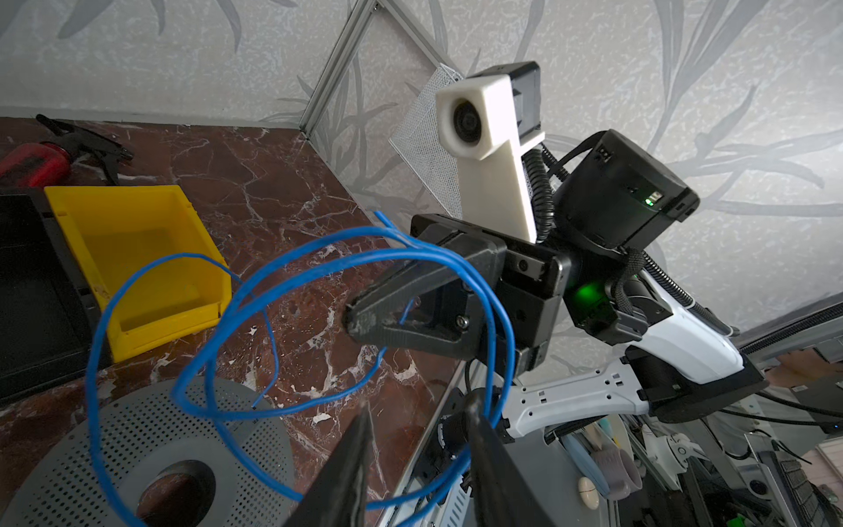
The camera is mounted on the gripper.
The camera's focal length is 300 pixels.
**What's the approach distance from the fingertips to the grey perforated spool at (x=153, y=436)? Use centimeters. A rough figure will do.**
12

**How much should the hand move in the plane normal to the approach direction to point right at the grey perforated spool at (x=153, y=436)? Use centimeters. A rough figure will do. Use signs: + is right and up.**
-24, -17

